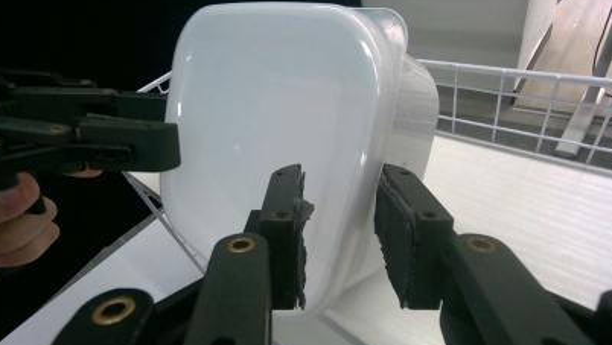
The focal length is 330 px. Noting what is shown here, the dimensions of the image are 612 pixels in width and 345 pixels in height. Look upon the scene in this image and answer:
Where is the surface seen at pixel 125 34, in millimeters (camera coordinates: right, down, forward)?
(-565, -434, 1039)

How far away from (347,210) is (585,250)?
0.12m

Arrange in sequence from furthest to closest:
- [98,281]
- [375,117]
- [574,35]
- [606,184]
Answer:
1. [574,35]
2. [98,281]
3. [606,184]
4. [375,117]

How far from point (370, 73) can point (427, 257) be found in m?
0.06

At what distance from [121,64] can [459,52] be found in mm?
1464

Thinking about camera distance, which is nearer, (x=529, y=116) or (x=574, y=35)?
(x=529, y=116)

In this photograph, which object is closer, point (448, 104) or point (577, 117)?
point (577, 117)

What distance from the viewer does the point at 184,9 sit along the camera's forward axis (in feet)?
3.79

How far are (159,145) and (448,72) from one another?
5.857ft

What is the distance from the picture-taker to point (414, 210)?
0.07 meters

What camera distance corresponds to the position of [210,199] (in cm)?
17.4

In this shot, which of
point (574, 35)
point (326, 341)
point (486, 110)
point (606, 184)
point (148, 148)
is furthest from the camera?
point (574, 35)

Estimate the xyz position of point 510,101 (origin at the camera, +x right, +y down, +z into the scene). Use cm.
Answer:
(97.6, -34.1, 155.0)

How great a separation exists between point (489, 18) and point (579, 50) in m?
0.66

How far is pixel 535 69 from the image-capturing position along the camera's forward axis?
5.431 ft

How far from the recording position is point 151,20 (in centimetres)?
108.1

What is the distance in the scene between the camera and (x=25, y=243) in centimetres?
18.3

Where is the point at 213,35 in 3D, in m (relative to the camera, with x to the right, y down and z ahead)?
(-0.044, -0.066, 0.160)

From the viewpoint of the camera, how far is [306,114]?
0.408 ft

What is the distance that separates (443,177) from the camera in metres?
0.20

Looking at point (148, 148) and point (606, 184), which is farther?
point (606, 184)

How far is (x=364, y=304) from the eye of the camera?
15.3 cm

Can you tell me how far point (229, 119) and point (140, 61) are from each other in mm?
1119
